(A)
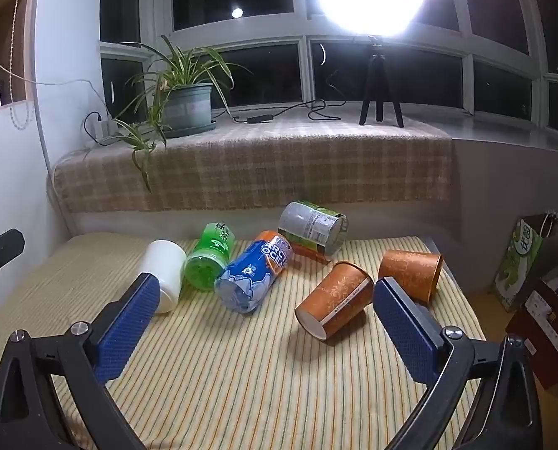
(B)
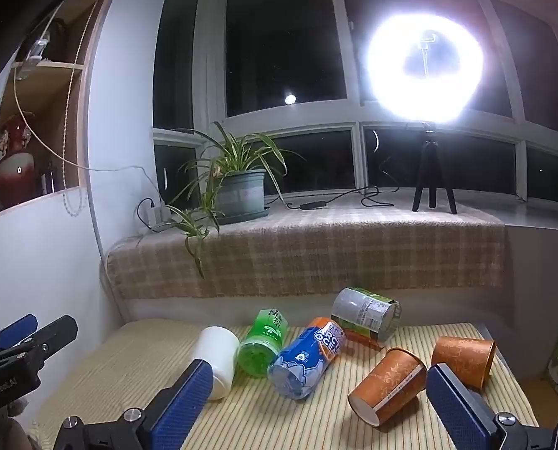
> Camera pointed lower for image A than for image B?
Yes
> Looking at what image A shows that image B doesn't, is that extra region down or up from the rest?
Down
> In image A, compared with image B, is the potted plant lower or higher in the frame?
Higher
